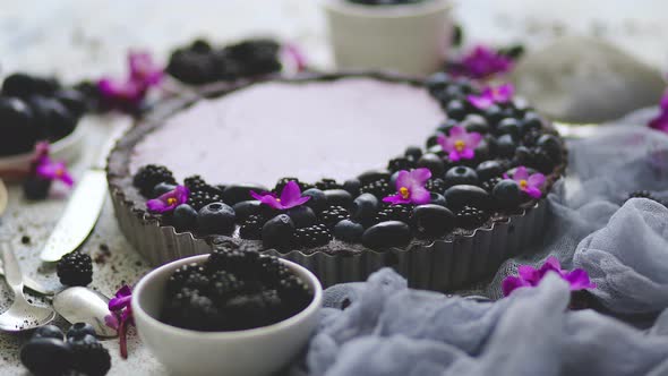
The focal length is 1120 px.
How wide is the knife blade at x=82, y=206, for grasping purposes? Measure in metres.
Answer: 0.018
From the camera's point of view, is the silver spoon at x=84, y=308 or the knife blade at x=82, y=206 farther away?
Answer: knife blade
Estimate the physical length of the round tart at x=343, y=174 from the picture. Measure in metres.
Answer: 0.236
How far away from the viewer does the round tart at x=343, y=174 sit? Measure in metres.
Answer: 0.603
